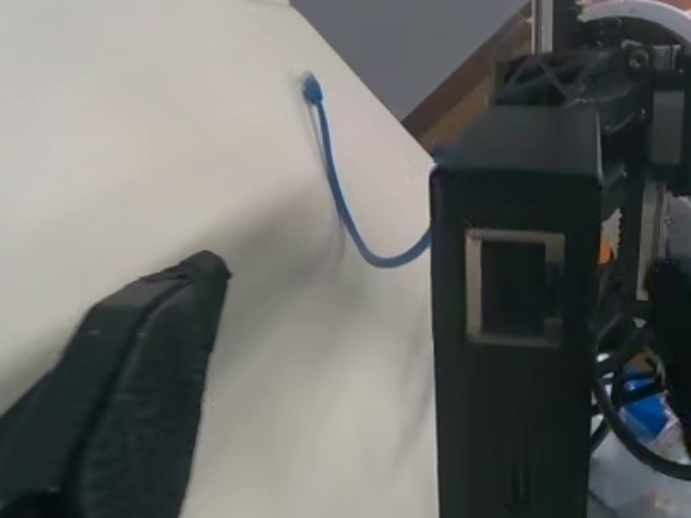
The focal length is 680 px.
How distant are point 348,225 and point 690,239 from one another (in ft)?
0.623

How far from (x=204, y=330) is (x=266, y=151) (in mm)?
304

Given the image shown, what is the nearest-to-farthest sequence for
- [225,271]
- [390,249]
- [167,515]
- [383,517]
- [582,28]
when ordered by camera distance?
1. [167,515]
2. [225,271]
3. [582,28]
4. [383,517]
5. [390,249]

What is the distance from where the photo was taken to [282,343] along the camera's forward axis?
282mm

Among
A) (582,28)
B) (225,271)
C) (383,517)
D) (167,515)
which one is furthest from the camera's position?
(383,517)

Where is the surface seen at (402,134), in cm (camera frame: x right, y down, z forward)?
(5.4, -11.8, 63.6)

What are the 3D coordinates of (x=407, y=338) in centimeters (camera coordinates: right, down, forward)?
(3.4, 4.4, 37.6)

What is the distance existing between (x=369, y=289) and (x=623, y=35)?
21.5cm

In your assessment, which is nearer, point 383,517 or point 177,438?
point 177,438

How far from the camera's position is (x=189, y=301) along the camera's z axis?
0.291 ft

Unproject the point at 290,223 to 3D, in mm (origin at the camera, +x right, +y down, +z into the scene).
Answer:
(-28, -19, 357)

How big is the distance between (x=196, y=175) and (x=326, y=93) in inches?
10.13

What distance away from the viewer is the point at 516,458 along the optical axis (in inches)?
3.62

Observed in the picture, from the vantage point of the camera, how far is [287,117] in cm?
44.8

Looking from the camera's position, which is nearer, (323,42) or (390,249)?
(390,249)

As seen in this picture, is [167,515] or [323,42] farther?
[323,42]

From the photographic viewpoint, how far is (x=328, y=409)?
0.278 metres

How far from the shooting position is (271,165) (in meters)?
0.383

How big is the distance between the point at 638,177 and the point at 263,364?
15.5 cm

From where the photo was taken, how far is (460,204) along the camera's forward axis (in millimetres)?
82

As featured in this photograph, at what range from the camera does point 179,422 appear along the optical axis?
8.4cm

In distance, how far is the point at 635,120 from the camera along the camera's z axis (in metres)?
0.156
